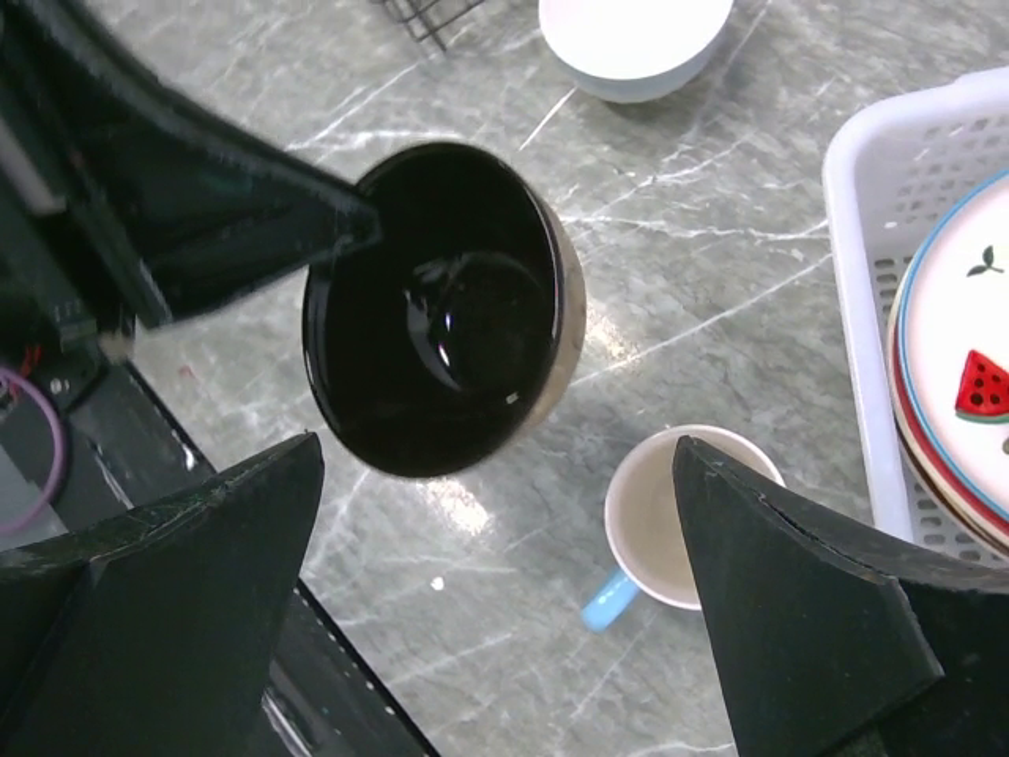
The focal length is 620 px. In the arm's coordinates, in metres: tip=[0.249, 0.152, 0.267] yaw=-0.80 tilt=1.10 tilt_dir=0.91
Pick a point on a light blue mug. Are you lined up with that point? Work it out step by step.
Light blue mug: at (639, 513)
Where the gripper would land, going straight down: (615, 486)
Offset right in the picture ≈ 0.021 m
Offset up in the picture ≈ -0.015 m
Picture right, in the arm's axes = (cos(yaw), sin(yaw)) = (cos(-0.80), sin(-0.80)) = (0.697, -0.717)
Picture up, in the arm's axes = (-sin(yaw), cos(yaw)) = (0.717, 0.697)
Move = offset right × picture right + offset up × picture up = 0.021 × (0.697, -0.717) + (-0.015) × (0.717, 0.697) = (0.004, -0.026) m
Goal = tip + move = (0.249, 0.152) + (0.004, -0.026) = (0.253, 0.126) m
Distance to move = √(0.004² + (-0.026)²) = 0.026 m
Lined up (within 0.02 m)? 0.026 ≥ 0.02, so no
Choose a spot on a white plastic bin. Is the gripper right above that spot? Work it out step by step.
White plastic bin: at (916, 150)
Where the gripper would land, going straight down: (615, 486)
Offset right in the picture ≈ 0.162 m
Offset up in the picture ≈ 0.160 m
Picture right, in the arm's axes = (cos(yaw), sin(yaw)) = (cos(-0.80), sin(-0.80)) = (0.697, -0.717)
Picture up, in the arm's axes = (-sin(yaw), cos(yaw)) = (0.717, 0.697)
Move = offset right × picture right + offset up × picture up = 0.162 × (0.697, -0.717) + 0.160 × (0.717, 0.697) = (0.228, -0.005) m
Goal = tip + move = (0.249, 0.152) + (0.228, -0.005) = (0.477, 0.147) m
Distance to move = √(0.228² + (-0.005)²) = 0.228 m
Lined up (within 0.02 m)? 0.228 ≥ 0.02, so no
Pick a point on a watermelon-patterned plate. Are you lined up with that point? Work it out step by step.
Watermelon-patterned plate: at (951, 314)
Where the gripper would land, going straight down: (615, 486)
Offset right in the picture ≈ 0.174 m
Offset up in the picture ≈ 0.080 m
Picture right, in the arm's axes = (cos(yaw), sin(yaw)) = (cos(-0.80), sin(-0.80)) = (0.697, -0.717)
Picture up, in the arm's axes = (-sin(yaw), cos(yaw)) = (0.717, 0.697)
Move = offset right × picture right + offset up × picture up = 0.174 × (0.697, -0.717) + 0.080 × (0.717, 0.697) = (0.179, -0.069) m
Goal = tip + move = (0.249, 0.152) + (0.179, -0.069) = (0.428, 0.083) m
Distance to move = √(0.179² + (-0.069)²) = 0.192 m
Lined up (within 0.02 m)? 0.192 ≥ 0.02, so no
